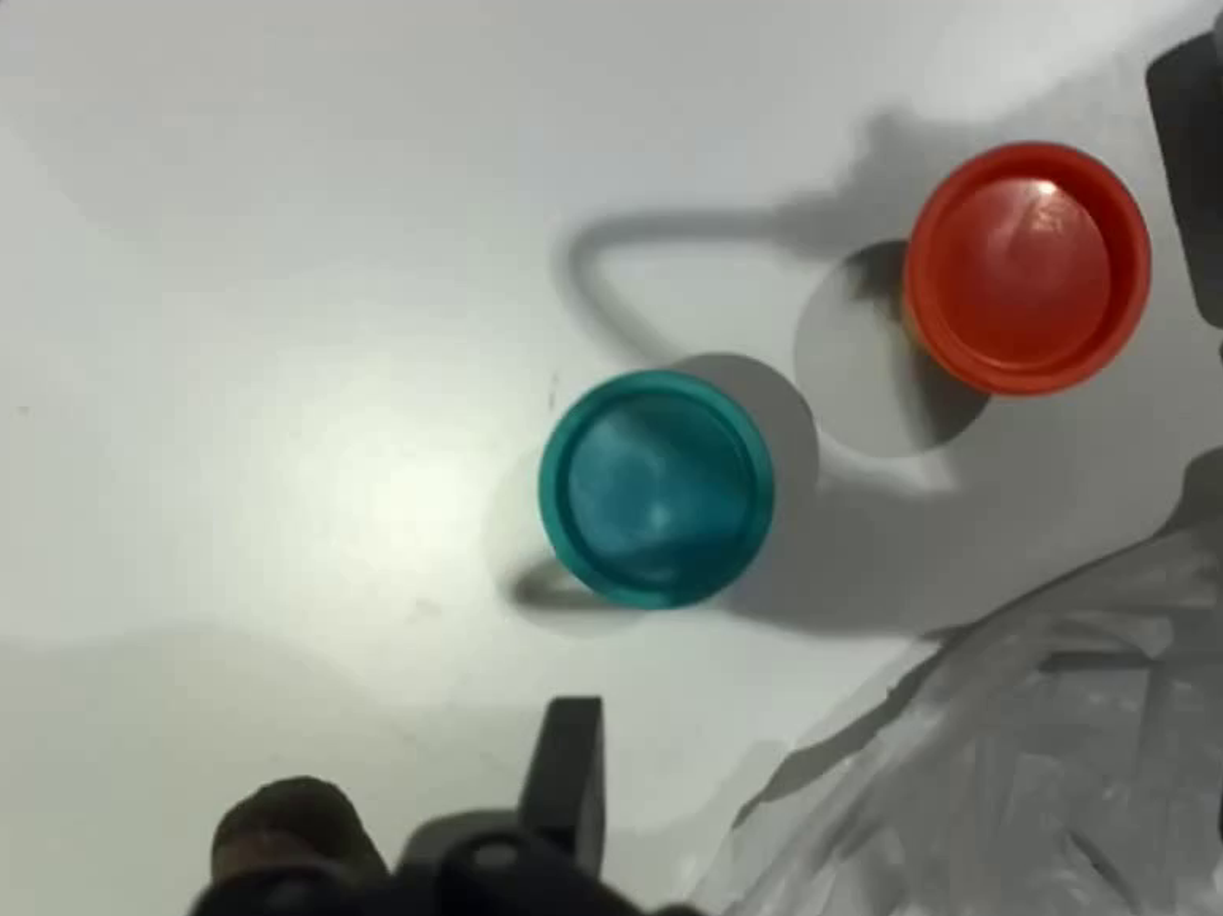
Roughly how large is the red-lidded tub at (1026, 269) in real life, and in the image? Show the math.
True size ≈ 5.2 cm
Edge pixels: (1026, 143), (1026, 396)
Size in the image = 396 − 143 = 253 px
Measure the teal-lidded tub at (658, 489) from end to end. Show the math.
True size ≈ 5.1 cm
Edge pixels: (656, 370), (656, 608)
Size in the image = 608 − 370 = 238 px
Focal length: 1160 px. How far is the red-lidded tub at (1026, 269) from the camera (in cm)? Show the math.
Distance from the camera = focal length × true size ÷ size in the image = 1160 × 5.2 ÷ 253 = 23.8 cm
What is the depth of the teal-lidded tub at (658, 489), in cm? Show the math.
Distance from the camera = focal length × true size ÷ size in the image = 1160 × 5.1 ÷ 238 = 24.9 cm
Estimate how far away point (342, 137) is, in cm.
28.9
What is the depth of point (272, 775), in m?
0.318
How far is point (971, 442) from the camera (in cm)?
30.5
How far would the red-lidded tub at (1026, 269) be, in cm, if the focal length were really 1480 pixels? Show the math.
Distance from the camera = focal length × true size ÷ size in the image = 1480 × 5.2 ÷ 253 = 30.4 cm
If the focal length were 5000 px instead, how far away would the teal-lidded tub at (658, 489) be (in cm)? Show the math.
Distance from the camera = focal length × true size ÷ size in the image = 5000 × 5.1 ÷ 238 = 107.1 cm
